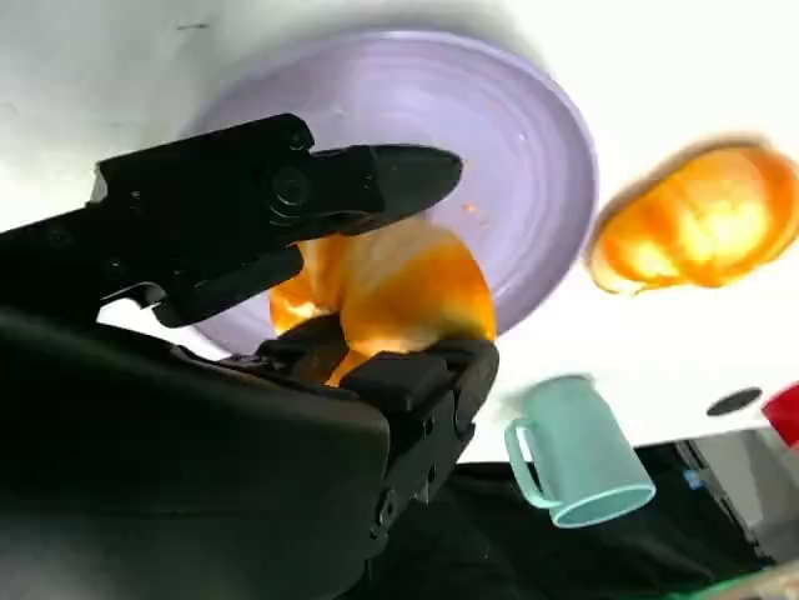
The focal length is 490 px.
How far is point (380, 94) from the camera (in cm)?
18.3
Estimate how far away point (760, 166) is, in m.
0.222
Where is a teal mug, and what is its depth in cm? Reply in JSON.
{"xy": [594, 480], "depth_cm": 33.6}
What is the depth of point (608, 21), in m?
0.185
